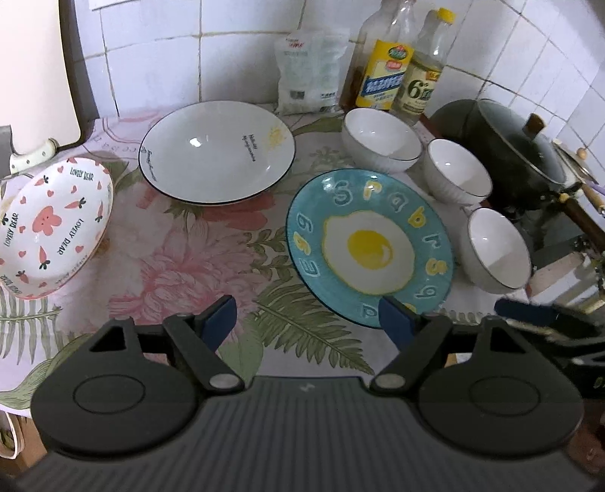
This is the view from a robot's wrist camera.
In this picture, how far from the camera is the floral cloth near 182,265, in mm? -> 280
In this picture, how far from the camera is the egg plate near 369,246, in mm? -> 319
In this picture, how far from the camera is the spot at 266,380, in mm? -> 60
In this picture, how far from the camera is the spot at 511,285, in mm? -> 283
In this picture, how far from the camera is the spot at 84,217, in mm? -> 278
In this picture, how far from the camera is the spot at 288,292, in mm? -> 287
